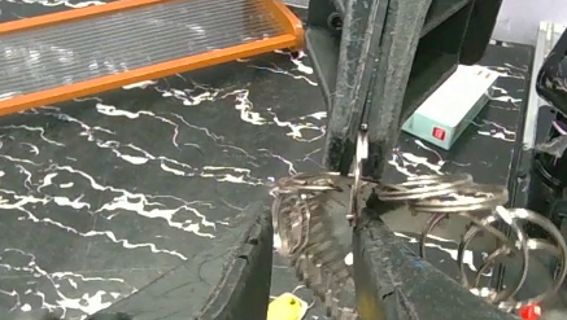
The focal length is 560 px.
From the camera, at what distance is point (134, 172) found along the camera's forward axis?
1.750ft

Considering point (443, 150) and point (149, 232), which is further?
point (443, 150)

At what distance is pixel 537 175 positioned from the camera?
0.50 m

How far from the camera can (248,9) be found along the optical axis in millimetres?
735

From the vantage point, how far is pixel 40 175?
20.96 inches

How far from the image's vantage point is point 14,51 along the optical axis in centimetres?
68.1

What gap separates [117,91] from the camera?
62.9 centimetres

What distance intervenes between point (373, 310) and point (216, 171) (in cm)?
44.0

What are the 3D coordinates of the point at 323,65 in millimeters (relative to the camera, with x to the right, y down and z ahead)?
(13, -29, 170)

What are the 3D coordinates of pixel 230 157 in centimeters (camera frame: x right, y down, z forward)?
(-5.0, -0.3, 54.7)

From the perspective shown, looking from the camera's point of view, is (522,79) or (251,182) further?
(522,79)

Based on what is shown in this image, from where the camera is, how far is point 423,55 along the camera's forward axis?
0.17m

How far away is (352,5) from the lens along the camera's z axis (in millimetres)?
129

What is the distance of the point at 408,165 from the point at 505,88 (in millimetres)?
180

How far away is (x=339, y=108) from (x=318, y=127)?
44.9cm

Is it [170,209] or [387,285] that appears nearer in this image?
[387,285]

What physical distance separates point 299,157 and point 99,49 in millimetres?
304

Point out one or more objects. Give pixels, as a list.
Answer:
- keyring [454,202]
